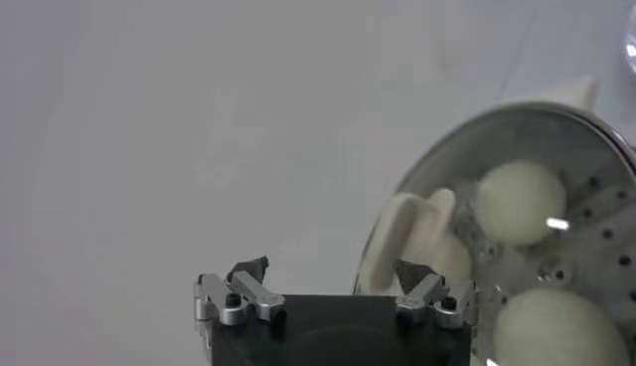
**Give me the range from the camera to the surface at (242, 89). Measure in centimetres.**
About 52.5 centimetres.

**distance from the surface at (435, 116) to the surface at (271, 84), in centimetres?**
About 30.0 centimetres.

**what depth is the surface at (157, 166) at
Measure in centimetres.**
About 50.6 centimetres.

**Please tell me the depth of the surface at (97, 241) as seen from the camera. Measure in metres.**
About 0.494 metres.

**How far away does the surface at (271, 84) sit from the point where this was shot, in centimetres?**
About 53.3 centimetres.

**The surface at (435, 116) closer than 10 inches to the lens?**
Nope.

